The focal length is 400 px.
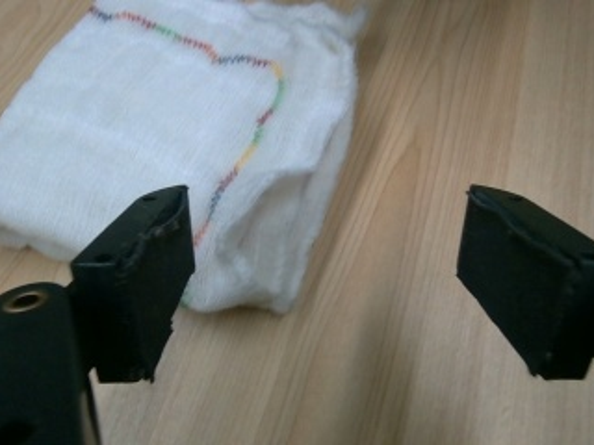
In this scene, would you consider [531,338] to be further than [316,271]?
No

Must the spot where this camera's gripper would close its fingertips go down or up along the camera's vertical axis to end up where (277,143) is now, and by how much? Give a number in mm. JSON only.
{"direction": "up", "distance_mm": 31}

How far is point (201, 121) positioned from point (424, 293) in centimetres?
10.6

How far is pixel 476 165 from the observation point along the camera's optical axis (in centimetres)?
16.6

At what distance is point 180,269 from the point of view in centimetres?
9.0

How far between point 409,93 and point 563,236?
13.1 cm

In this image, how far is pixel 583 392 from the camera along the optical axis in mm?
125

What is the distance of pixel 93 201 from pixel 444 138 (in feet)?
0.46

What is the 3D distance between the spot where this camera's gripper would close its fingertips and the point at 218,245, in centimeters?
4.1

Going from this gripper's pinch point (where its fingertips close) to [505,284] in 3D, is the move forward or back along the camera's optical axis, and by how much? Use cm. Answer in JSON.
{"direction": "back", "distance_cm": 2.9}

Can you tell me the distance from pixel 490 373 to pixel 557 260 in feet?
0.26

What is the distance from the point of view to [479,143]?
6.73 inches

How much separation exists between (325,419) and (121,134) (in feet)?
0.41

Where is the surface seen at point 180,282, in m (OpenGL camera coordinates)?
(-0.026, -0.013, -0.090)

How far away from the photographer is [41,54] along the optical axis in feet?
0.73

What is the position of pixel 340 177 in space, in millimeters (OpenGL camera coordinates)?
(18, 19, -169)

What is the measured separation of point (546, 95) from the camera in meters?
0.18

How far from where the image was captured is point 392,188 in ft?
0.54

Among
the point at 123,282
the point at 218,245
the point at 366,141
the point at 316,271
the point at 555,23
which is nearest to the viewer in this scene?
the point at 123,282

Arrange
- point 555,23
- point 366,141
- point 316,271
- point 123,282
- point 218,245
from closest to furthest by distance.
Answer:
point 123,282, point 218,245, point 316,271, point 366,141, point 555,23

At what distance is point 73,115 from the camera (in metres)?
0.15

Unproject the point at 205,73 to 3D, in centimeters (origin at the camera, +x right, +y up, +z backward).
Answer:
(-3.9, 6.3, -16.9)

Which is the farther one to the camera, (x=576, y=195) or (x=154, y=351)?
(x=576, y=195)

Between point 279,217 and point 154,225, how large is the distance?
2.48 inches

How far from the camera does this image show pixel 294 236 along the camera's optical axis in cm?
14.6

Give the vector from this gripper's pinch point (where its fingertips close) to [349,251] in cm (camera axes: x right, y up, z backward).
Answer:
(0.9, -0.9, -4.2)

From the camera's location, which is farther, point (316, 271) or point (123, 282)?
point (316, 271)
